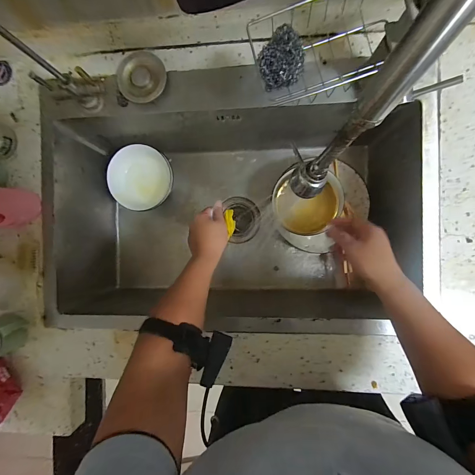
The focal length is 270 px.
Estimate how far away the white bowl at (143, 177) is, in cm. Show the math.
Opposite edges: (138, 143), (138, 211)
True size ≈ 14.9 cm
Size in the image = 211 - 143 = 68 px
Depth = focal length * true size / size in the image = 270 * 14.9 / 68 = 59.2 cm
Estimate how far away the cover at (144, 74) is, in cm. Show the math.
Opposite edges: (141, 50), (141, 104)
True size ≈ 9.0 cm
Size in the image = 104 - 50 = 54 px
Depth = focal length * true size / size in the image = 270 * 9.0 / 54 = 45.0 cm
